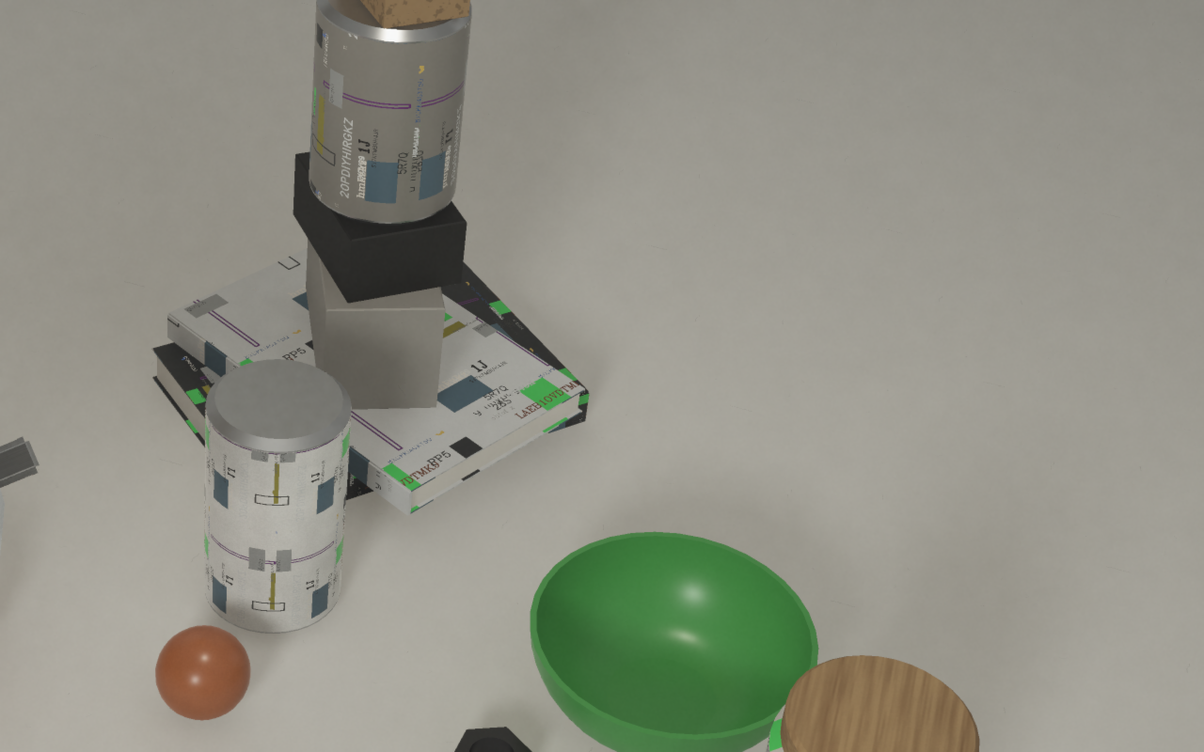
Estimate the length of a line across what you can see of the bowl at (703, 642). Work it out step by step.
Actual size ~ 13.5 cm
Edges: (530, 642), (816, 642)
Size in pixels = 816 - 530 = 286 px
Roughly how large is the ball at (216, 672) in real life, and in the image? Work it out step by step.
Actual size ~ 4.2 cm
Edges: (155, 672), (250, 672)
Size in pixels = 250 - 155 = 95 px
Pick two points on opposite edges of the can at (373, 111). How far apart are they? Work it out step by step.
Actual size ~ 7.3 cm
Edges: (311, 109), (462, 115)
Size in pixels = sqrt((462 - 311)**2 + (115 - 109)**2) = 151 px
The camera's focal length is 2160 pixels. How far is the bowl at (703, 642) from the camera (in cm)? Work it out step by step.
Distance from the camera = focal length * actual size / size in pixels = 2160 * 13.5 / 286 = 102.0 cm
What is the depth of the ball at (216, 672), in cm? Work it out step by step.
Distance from the camera = focal length * actual size / size in pixels = 2160 * 4.2 / 95 = 95.5 cm
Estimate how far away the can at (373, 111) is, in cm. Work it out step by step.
Distance from the camera = focal length * actual size / size in pixels = 2160 * 7.3 / 151 = 104.4 cm
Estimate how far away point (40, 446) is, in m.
1.12
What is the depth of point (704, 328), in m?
1.27
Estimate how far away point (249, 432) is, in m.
0.96
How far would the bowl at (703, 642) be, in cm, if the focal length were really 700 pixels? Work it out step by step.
Distance from the camera = focal length * actual size / size in pixels = 700 * 13.5 / 286 = 33.0 cm
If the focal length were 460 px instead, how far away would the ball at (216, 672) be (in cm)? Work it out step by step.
Distance from the camera = focal length * actual size / size in pixels = 460 * 4.2 / 95 = 20.3 cm
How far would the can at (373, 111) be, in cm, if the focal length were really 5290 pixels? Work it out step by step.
Distance from the camera = focal length * actual size / size in pixels = 5290 * 7.3 / 151 = 255.7 cm
